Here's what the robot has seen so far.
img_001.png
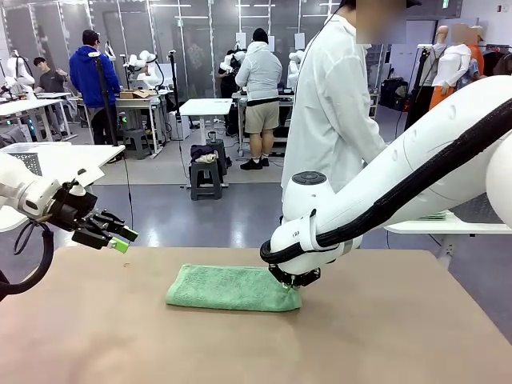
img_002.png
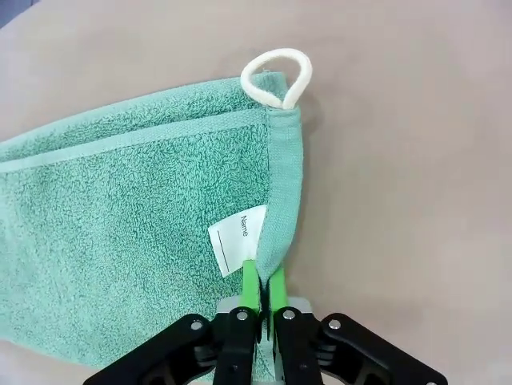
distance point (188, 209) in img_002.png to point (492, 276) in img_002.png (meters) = 0.21
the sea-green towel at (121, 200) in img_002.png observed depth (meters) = 0.14
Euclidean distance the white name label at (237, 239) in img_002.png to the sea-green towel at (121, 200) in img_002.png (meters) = 0.07
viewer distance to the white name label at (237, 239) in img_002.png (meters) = 0.14
